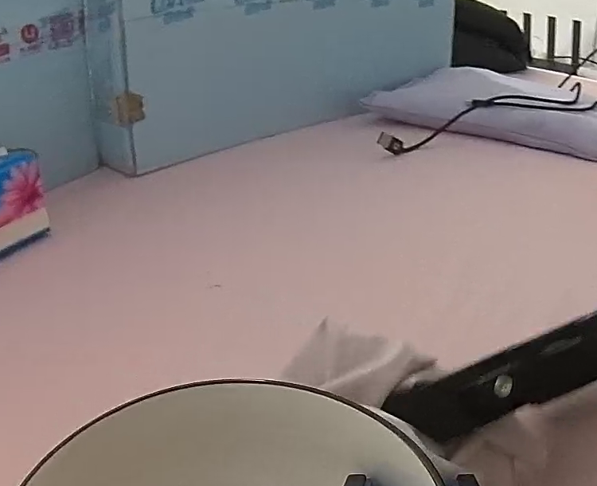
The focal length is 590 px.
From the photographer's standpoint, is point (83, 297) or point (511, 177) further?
point (511, 177)

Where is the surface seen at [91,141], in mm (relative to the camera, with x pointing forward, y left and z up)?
(538, 197, 101)

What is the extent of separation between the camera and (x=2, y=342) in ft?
0.960

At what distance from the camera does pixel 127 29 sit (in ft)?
1.526

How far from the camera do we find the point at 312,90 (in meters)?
0.621

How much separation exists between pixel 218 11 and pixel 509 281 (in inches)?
14.41

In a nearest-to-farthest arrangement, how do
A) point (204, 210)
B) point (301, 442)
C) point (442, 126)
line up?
point (301, 442), point (204, 210), point (442, 126)

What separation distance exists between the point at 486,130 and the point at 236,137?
24.7 cm

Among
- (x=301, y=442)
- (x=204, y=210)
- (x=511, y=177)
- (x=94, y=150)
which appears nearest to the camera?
(x=301, y=442)

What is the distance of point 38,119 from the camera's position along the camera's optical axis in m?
0.488

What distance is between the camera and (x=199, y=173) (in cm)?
51.3

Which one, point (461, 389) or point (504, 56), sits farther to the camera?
point (504, 56)

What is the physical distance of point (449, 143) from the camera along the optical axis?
568mm

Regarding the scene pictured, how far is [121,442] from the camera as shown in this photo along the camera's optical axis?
159mm

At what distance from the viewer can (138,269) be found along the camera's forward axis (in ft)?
1.166

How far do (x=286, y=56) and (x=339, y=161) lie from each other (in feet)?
0.473

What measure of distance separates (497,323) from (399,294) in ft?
0.180

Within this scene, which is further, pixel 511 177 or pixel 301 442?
pixel 511 177

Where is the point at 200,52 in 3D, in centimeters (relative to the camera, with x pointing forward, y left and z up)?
(52.1, 9.3, 17.4)

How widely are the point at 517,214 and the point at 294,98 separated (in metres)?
0.294

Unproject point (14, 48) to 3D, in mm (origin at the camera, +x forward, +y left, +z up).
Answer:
(449, 245, 172)

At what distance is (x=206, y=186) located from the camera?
1.577 ft
